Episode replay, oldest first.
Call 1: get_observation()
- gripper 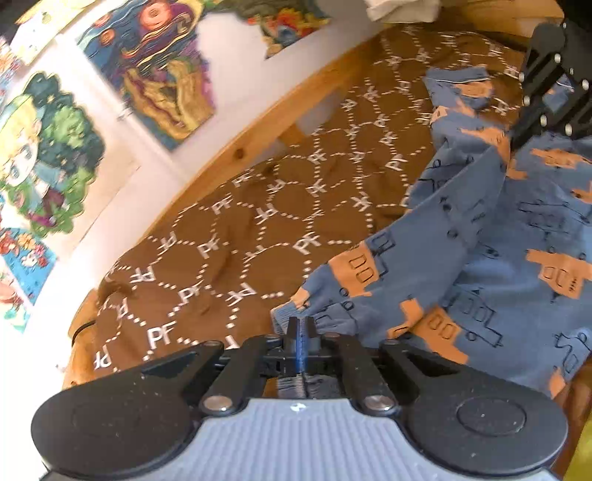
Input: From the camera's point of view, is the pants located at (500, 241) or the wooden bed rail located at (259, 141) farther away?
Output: The wooden bed rail.
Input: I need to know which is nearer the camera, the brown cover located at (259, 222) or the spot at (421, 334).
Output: The spot at (421, 334).
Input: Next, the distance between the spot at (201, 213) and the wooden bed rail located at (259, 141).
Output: 19.1 centimetres.
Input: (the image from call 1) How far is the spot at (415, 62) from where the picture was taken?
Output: 41.7 centimetres.
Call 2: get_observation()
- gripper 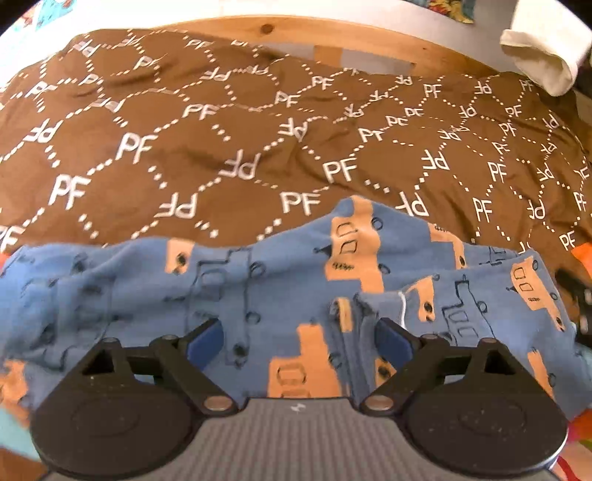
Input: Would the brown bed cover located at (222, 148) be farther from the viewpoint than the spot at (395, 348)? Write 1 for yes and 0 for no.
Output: 1
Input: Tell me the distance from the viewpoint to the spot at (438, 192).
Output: 23.4 centimetres.
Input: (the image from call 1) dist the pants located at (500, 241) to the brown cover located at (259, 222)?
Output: 31.0 centimetres.
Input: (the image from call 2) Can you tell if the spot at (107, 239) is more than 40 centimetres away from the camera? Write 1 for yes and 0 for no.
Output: 0
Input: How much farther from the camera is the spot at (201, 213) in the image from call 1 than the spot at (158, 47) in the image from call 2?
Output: 14.2 centimetres.
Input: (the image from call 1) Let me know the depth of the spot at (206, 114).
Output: 47.1 centimetres.
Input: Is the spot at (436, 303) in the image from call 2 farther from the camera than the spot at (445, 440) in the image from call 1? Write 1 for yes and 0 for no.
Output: 1
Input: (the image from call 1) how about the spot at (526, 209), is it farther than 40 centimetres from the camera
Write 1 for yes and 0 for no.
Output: 0
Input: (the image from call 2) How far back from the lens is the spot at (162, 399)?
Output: 5.6 centimetres.
